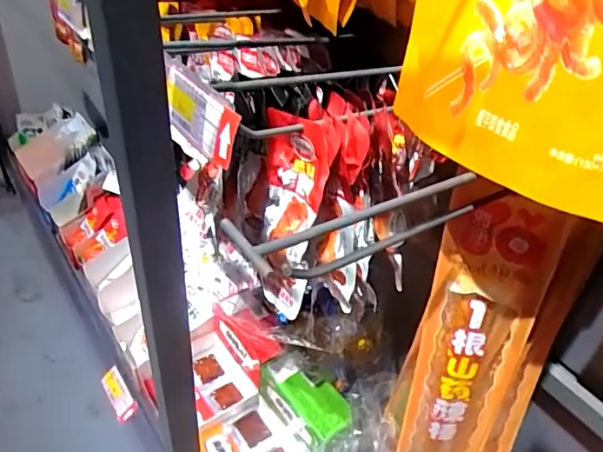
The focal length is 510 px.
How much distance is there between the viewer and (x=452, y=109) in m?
0.328

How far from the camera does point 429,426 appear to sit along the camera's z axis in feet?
1.753

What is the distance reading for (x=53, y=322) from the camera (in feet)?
3.748

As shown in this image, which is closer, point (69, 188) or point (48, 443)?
point (48, 443)

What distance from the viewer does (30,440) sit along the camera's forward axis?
944 mm

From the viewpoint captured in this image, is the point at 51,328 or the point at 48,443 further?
the point at 51,328

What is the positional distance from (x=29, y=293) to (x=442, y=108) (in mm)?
1259

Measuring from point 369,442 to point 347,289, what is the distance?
0.227 metres

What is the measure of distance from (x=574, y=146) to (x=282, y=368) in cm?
57.6

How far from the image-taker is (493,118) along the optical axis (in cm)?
30.6

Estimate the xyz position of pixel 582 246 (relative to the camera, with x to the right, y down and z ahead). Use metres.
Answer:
(0.228, 0.017, 0.411)

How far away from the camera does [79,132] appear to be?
1.396 meters

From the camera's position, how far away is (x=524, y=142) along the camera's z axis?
11.62 inches

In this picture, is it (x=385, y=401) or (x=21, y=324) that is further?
(x=21, y=324)

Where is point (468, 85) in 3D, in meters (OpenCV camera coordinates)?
(0.104, -0.088, 0.317)

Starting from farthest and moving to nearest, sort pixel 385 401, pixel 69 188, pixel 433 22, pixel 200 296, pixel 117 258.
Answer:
pixel 69 188 → pixel 117 258 → pixel 200 296 → pixel 385 401 → pixel 433 22

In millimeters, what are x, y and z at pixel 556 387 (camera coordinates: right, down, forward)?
(297, 187, 591)

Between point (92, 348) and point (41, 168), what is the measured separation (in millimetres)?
542

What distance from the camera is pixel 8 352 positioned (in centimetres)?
112.6

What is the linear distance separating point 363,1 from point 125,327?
0.713 metres

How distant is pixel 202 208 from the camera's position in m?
0.558

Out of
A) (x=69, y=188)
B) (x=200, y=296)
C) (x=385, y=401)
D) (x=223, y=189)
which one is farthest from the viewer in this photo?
(x=69, y=188)

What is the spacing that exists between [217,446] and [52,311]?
616 millimetres
